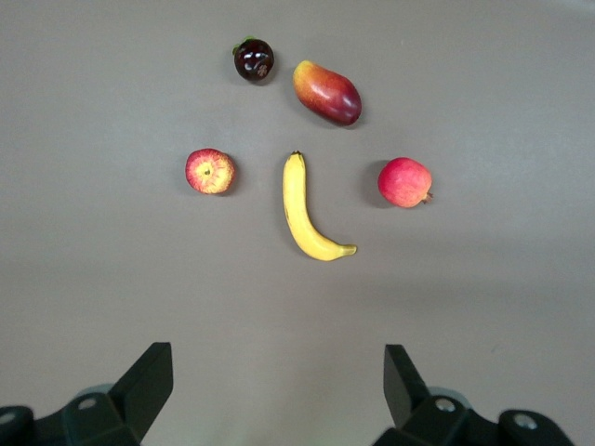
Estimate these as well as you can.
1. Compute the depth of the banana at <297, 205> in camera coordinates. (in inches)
about 22.5 in
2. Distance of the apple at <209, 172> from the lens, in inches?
about 21.3 in
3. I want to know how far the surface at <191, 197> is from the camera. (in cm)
about 61.1 cm
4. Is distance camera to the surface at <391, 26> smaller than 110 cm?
yes
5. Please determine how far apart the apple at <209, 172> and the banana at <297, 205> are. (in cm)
about 14.3 cm
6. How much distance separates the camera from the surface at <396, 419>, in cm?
about 13.0 cm
